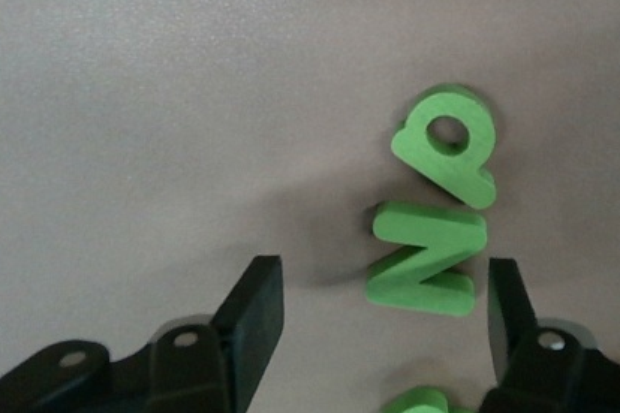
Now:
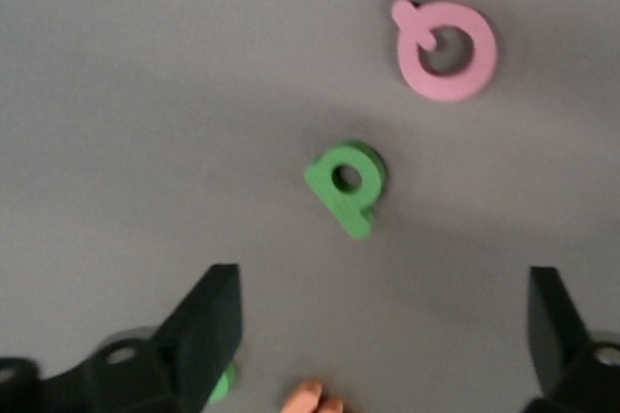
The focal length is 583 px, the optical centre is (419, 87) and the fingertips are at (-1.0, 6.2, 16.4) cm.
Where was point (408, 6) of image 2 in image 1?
out of view
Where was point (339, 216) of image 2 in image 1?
[452, 187]
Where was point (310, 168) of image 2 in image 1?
[397, 136]
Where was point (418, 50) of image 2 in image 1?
out of view
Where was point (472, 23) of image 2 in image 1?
out of view
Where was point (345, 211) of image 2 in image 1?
[457, 179]
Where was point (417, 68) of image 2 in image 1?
out of view
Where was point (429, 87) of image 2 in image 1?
out of view
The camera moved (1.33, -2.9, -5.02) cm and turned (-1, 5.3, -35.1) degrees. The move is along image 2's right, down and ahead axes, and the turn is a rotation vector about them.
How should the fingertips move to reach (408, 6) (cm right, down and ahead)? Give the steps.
In image 1: out of view, so can't triangulate
Estimated depth ≈ 18.7 cm
Right of the camera = (x - centre x) × depth / focal length = (408 - 419) × 18.7 / 583 = -0.4 cm
Down from the camera = (y - centre y) × depth / focal length = (6 - 87) × 18.7 / 583 = -2.6 cm
From the fingertips = (right, down, depth) - fingertips = (-0.4, -2.6, 18.7) - (-1.0, 6.2, 16.4) = (0.6, -8.8, 2.3) cm
Between the fingers? no
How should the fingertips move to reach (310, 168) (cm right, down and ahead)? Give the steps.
In image 1: (397, 136)
Lens distortion: small
Without the rotation = (397, 136) rotated by (1, -5.3, 35.1) degrees = (325, 89)
Disparity in y = 89 - 168 = -79 px
Pixels from centre = 89 - 87 = 2 px
Depth = (focal length × move down - pixels from centre × move ahead) / disparity = (583 × (-2.9) - 2 × (-5.02)) / (-79) = (-1690.7 - (-10.04)) / (-79) = -1680.66 / (-79) = 21.3 cm
Right of the camera = (x - centre x) × depth / focal length = (310 - 419) × 21.3 / 583 = -4.0 cm
Down from the camera = (y - centre y) × depth / focal length = (168 - 87) × 21.3 / 583 = 3.0 cm
From the fingertips = (right, down, depth) - fingertips = (-4.0, 3.0, 21.3) - (-1.0, 6.2, 16.4) = (-3.0, -3.2, 4.9) cm
Between the fingers? no
